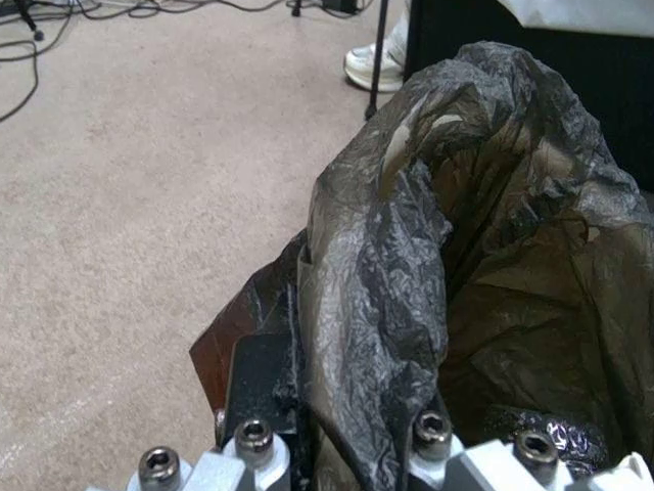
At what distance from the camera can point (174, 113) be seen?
1.156 m

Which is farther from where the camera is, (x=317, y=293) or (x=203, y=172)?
(x=203, y=172)

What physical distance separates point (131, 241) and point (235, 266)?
0.189 metres

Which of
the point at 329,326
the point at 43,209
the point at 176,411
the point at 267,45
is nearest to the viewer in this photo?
the point at 329,326

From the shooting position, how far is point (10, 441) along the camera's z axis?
555 mm

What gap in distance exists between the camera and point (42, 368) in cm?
63.1

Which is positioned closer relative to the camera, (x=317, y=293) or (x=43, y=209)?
(x=317, y=293)

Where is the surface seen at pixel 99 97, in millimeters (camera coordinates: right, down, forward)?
(-556, -271, 1187)

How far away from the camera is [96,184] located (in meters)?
0.933

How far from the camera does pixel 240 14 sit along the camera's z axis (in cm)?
166.8

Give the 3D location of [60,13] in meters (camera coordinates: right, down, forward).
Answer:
(-0.866, -0.566, 1.572)

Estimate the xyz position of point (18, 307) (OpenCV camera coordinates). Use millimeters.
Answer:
(-462, 69, 702)

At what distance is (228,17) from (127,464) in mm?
1314

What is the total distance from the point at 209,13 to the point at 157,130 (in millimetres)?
671

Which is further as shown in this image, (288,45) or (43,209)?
(288,45)

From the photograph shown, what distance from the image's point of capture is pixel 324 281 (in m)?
0.122

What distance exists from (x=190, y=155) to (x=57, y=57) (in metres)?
0.605

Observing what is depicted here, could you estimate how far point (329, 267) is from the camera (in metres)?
0.124

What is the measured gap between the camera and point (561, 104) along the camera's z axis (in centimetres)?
18.5

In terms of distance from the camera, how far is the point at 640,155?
622mm

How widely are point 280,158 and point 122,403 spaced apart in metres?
0.553

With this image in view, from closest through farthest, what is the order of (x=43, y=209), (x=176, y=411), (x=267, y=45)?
1. (x=176, y=411)
2. (x=43, y=209)
3. (x=267, y=45)

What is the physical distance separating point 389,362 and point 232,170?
3.032 ft
